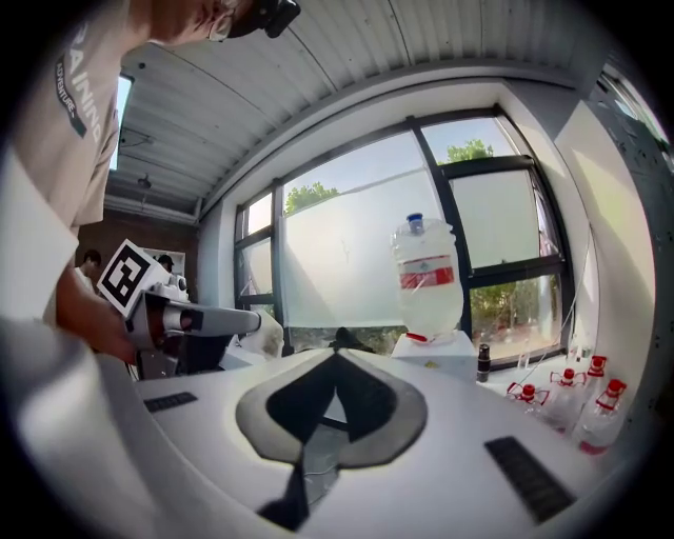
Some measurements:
Q1. The spot at (384, 235) and the spot at (315, 158): which of them is farther from the lens? Tell me briefly.
A1. The spot at (315, 158).

Q2. For the spot at (349, 165) and the spot at (250, 233), which is farther from the camera? Tell me briefly.
A2. The spot at (250, 233) is deeper.

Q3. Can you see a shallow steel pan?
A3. No.

Q4. Does the photo show a bottle?
A4. Yes.

